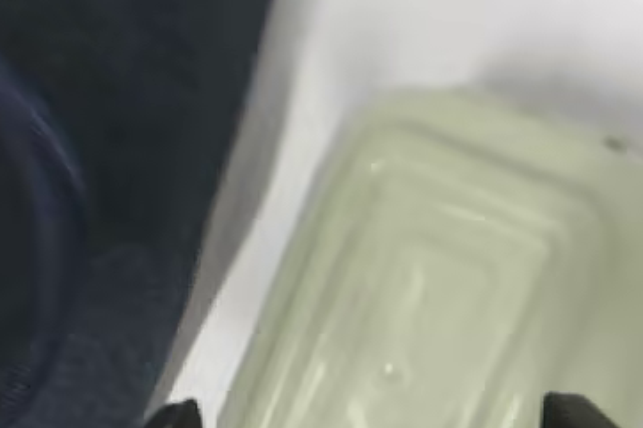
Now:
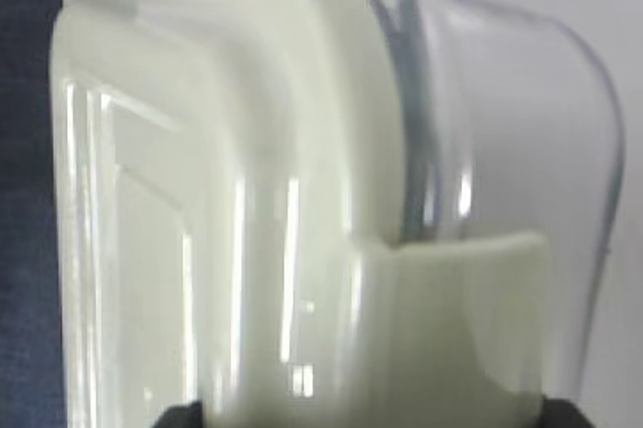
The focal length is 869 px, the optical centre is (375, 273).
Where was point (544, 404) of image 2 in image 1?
on the gripper
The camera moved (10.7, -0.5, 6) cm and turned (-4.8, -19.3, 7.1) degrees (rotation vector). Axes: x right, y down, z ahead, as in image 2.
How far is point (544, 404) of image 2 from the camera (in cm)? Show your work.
In image 1: it moves with the camera, so can't triangulate
Depth by eye ~ 11.1 cm
